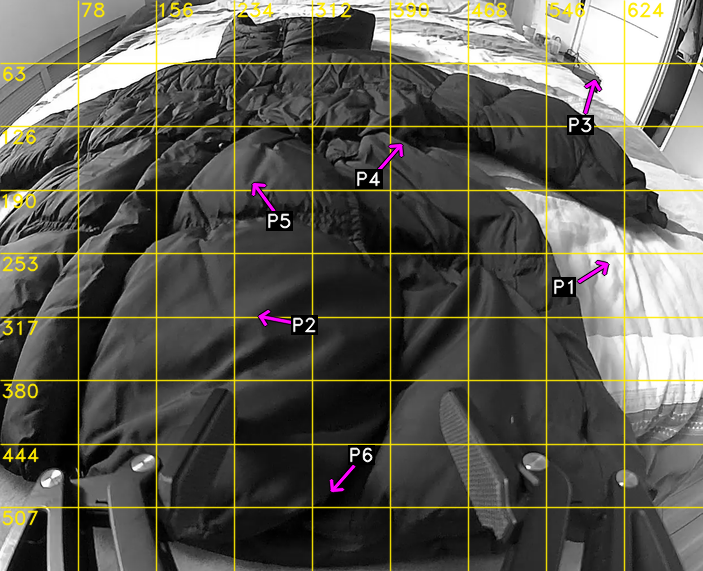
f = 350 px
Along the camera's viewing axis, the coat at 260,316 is 0.150 m out.
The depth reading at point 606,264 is 0.316 m.
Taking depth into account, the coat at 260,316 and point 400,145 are 0.201 m apart.
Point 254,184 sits 0.205 m from the camera.
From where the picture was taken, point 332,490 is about 0.120 m away.
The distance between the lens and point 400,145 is 0.276 m.
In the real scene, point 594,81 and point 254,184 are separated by 2.201 m, point to point.
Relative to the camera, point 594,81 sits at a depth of 1.377 m.
